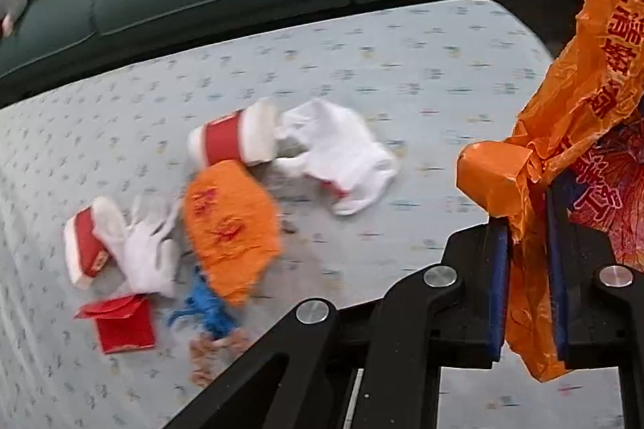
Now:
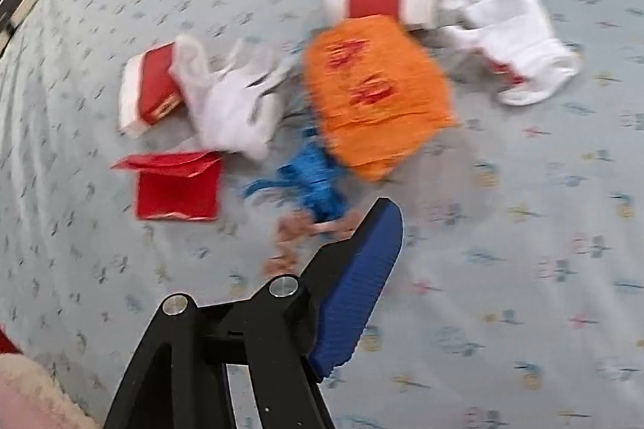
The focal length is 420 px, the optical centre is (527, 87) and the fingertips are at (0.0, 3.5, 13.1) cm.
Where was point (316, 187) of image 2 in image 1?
[209, 313]
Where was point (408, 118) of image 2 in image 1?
[251, 252]
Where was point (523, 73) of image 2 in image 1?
[344, 186]
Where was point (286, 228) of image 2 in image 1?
[195, 348]
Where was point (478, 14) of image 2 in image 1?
[305, 137]
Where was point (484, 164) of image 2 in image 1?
[330, 272]
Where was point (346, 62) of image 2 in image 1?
[205, 209]
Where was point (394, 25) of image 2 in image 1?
[237, 167]
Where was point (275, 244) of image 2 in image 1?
[191, 361]
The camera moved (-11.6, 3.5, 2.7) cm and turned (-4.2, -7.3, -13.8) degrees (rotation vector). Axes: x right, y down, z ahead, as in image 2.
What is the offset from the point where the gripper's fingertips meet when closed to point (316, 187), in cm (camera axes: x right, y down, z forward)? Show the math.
In image 1: (209, 313)
Lens distortion: too large to triangulate
Estimated depth ≈ 22.9 cm
Right of the camera ≈ -12.9 cm
Down from the camera ≈ 6.2 cm
Offset = (right, down, depth) − fingertips = (-12.9, 6.2, 22.9) − (0.0, 3.5, 13.1) = (-12.9, 2.7, 9.8) cm
Would the fingertips close on that exact spot? no
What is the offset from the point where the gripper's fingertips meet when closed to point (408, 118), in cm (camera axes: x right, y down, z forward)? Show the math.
In image 1: (251, 252)
Lens distortion: too large to triangulate
Estimated depth ≈ 23.8 cm
Right of the camera ≈ -7.0 cm
Down from the camera ≈ 1.8 cm
Offset = (right, down, depth) − fingertips = (-7.0, 1.8, 23.8) − (0.0, 3.5, 13.1) = (-7.0, -1.7, 10.7) cm
Would the fingertips close on that exact spot? no
